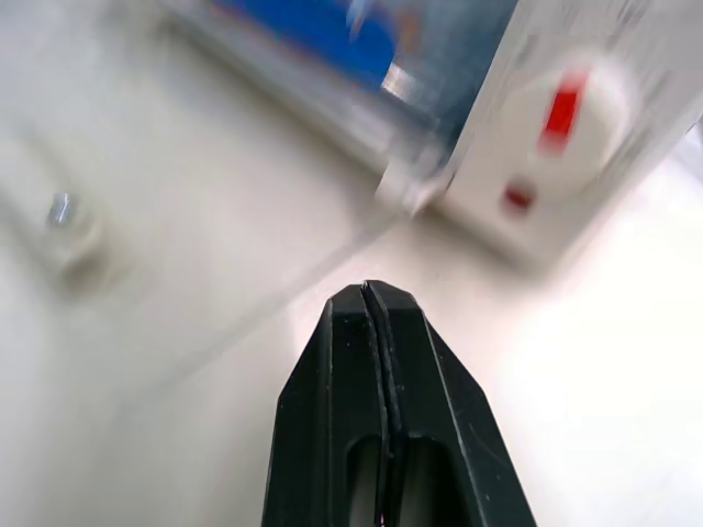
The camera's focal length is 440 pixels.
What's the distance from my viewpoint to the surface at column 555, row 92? 13.2 centimetres
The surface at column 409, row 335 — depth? 7.1 centimetres
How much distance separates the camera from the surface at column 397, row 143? 19.1 centimetres
